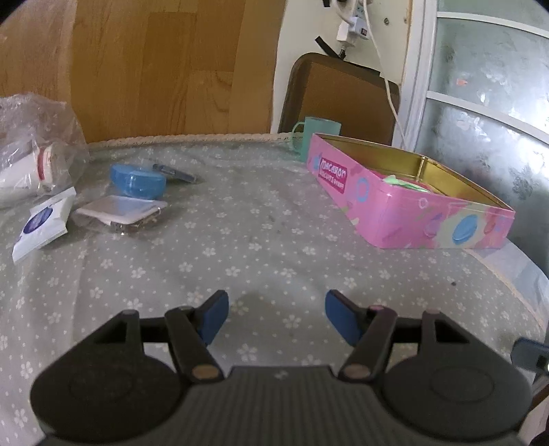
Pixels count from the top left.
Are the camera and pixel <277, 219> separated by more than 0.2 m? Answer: yes
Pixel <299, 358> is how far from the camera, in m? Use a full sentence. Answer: The z-distance from the camera to pixel <299, 358> is 0.145 m.
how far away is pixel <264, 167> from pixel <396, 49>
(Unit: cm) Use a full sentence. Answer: A straight line from pixel <396, 49> to pixel <264, 167> would be 55.7 cm long.
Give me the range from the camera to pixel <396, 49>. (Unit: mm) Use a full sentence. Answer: Along the camera's viewing axis, pixel <396, 49> is 542 mm out.
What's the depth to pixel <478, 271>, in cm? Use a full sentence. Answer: Relative to the camera, pixel <478, 271> sits at a depth of 25.2 cm.
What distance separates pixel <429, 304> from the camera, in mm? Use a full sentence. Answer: The range from the camera to pixel <429, 304> is 199 mm.
